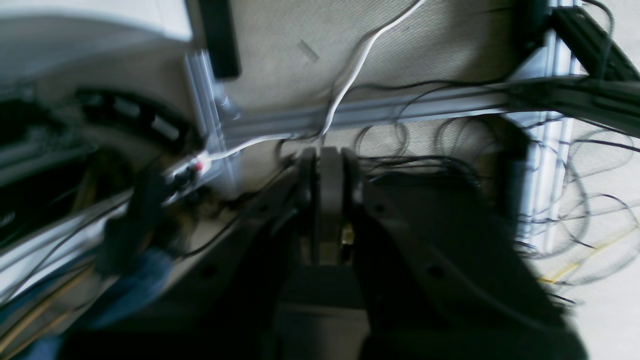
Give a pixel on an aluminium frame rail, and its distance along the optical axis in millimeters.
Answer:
(396, 105), 631 millimeters

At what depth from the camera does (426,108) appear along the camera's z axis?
1.979 ft

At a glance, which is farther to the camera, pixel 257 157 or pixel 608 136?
pixel 257 157

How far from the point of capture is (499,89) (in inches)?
21.95

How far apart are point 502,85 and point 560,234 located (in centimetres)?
40.7

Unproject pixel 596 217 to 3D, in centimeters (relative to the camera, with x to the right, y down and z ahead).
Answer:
(63.9, 8.1, 63.1)

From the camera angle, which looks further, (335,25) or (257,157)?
(257,157)

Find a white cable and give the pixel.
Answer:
(361, 60)

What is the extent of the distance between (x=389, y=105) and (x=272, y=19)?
1.120 feet

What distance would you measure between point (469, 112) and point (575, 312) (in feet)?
2.12

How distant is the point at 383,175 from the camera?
0.73 meters

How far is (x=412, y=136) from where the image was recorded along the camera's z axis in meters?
0.69

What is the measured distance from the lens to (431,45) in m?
0.56

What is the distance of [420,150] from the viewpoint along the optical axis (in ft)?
2.27

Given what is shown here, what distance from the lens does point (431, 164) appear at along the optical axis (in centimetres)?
69.3

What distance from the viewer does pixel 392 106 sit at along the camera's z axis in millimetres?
633

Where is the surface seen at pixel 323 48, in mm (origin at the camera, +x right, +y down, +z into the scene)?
(-4, -312, 630)

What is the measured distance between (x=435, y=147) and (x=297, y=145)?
363 mm
